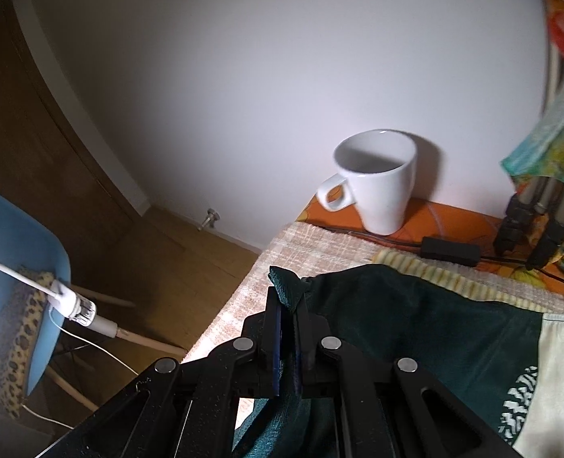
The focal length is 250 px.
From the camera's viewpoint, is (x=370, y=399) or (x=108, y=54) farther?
(x=108, y=54)

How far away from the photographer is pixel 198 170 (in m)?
0.609

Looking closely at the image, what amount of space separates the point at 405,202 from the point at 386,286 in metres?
0.093

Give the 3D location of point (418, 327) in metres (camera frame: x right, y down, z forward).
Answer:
(0.111, 0.080, 0.169)

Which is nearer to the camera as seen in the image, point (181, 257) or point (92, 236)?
point (181, 257)

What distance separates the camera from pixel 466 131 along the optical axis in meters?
0.177

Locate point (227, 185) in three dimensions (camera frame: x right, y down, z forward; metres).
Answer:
(-0.130, -0.103, 0.576)

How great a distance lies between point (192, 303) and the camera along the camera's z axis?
2.592 feet

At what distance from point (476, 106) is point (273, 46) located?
22.1cm

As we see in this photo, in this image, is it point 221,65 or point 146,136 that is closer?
point 221,65

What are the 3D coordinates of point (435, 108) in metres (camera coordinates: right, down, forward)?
(0.146, -0.115, 0.183)

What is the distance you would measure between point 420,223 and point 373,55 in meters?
0.195

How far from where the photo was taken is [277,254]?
304 millimetres

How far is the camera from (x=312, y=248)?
290mm

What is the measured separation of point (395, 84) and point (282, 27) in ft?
0.434

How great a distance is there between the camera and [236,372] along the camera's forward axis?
66 millimetres

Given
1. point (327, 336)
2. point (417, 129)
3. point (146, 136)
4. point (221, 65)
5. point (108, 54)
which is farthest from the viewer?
point (146, 136)

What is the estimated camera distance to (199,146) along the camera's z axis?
1.675ft

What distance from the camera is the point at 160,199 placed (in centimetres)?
114.3

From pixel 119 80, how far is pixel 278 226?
1.950ft

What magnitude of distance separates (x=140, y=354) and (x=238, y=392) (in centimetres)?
94.1

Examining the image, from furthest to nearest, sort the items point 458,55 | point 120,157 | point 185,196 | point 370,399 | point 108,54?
point 120,157
point 185,196
point 108,54
point 458,55
point 370,399

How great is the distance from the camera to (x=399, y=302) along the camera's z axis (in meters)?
0.185
